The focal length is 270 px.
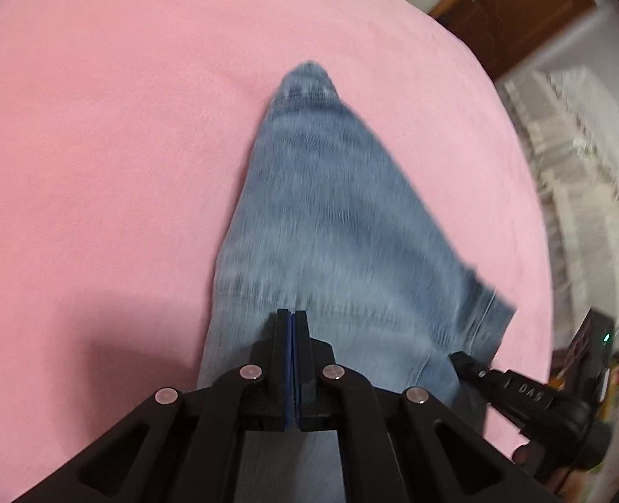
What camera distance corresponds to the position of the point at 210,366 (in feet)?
0.35

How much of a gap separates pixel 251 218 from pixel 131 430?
4.28 inches

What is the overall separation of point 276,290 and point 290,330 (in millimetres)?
26

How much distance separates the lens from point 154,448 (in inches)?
1.79

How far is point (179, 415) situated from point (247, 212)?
100 mm

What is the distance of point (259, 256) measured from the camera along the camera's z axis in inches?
5.08

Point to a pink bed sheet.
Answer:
[97,164]

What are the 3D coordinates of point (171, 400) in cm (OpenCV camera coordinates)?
(-4.0, 4.4, 6.4)

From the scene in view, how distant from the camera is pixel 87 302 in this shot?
91mm

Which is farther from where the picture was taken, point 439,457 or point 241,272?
point 241,272

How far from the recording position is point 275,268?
0.13 metres

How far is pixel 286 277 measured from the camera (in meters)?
0.13

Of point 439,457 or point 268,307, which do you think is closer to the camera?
point 439,457

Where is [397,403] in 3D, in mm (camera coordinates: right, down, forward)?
(28, 47, 72)

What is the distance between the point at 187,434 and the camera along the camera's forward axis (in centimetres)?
6.1

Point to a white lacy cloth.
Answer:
(585,151)

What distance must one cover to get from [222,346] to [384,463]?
0.09m

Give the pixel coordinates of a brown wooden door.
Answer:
(512, 3)

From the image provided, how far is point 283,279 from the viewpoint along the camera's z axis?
131 mm

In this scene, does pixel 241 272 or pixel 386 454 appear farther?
pixel 241 272
